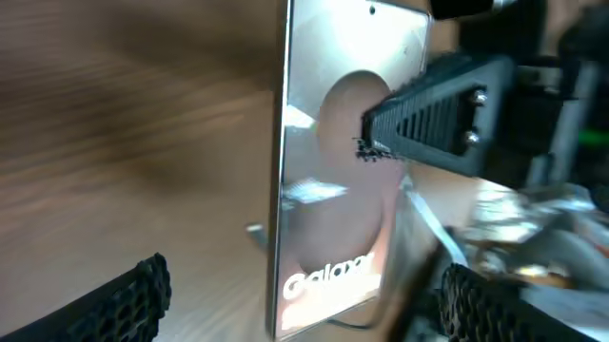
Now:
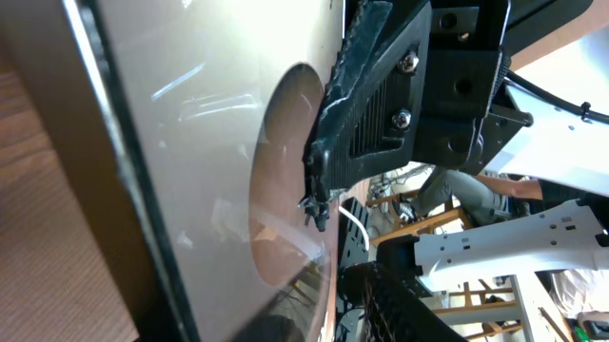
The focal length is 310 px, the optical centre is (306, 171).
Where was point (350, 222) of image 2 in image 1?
[448, 250]
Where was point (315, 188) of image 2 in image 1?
moved
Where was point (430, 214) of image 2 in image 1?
[522, 272]
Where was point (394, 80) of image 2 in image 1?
moved
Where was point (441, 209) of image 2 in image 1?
[537, 270]
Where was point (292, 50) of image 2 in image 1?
moved
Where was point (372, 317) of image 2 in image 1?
on the gripper
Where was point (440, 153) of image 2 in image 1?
moved
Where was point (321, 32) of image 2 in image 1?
moved
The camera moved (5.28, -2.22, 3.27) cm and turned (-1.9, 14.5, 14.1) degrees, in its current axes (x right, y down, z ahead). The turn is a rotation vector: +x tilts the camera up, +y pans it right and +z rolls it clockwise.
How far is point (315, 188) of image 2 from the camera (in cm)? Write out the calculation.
In image 1: it moved, so can't triangulate
Depth ≈ 8.0 cm
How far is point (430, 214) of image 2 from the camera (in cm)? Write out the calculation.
In image 1: (522, 272)
Lens distortion: small
Corrected for the turn = (522, 272) rotated by (1.9, -14.5, -14.1) degrees = (434, 209)
Parallax in y = 209 − 214 = -5 px, too small to triangulate
Depth ≈ 194.9 cm
